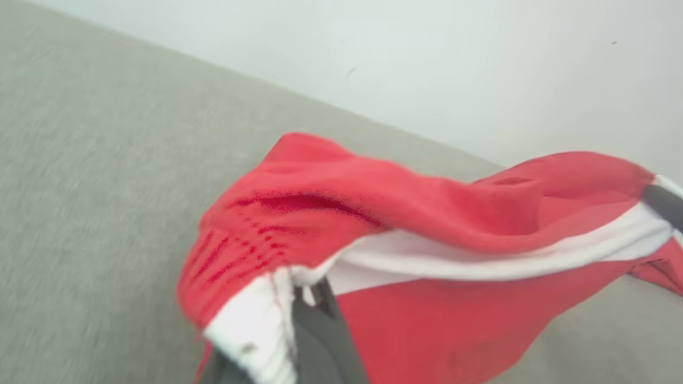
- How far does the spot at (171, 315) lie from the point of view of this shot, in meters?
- ~0.186 meters
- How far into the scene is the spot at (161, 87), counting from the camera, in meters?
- ~0.327 meters
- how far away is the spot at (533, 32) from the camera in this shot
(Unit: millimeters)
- ~718 millimeters
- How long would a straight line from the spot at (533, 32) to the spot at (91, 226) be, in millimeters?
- ~713 millimeters
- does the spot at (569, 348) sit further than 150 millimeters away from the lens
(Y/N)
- Y
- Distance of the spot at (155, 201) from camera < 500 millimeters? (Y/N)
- Y
